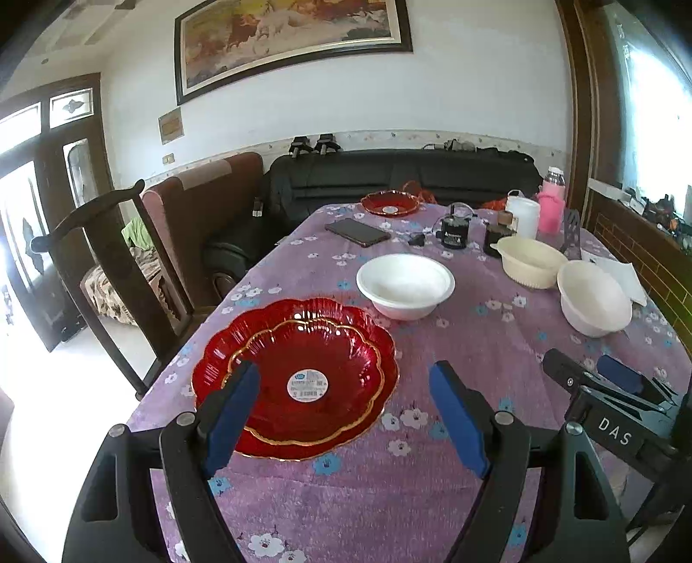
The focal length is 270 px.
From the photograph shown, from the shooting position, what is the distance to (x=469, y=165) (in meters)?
1.36

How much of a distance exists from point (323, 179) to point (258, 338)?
4.755 ft

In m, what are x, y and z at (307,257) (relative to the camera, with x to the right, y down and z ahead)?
(-0.075, -0.068, 0.517)

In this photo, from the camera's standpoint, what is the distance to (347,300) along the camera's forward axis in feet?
1.30

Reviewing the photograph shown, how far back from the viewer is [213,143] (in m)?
1.74

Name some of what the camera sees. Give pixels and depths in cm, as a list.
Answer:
- large red plate (216,359): 25.9 cm
- black mug (453,232): 50.3 cm
- dark phone (357,232): 60.2 cm
- table (389,498): 16.6 cm

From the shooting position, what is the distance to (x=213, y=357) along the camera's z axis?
257 mm

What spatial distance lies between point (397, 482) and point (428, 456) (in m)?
0.04

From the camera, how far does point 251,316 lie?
12.27 inches

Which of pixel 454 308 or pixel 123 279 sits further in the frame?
pixel 123 279

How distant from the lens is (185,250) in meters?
1.19

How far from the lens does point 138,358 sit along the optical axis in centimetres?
132.7

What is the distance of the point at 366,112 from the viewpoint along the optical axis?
4.826 ft

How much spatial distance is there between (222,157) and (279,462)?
7.327ft

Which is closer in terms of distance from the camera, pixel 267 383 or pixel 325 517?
pixel 325 517

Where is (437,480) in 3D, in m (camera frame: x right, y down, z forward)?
(0.078, 0.159, 0.173)

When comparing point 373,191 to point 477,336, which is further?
point 373,191

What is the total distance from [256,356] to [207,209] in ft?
4.29
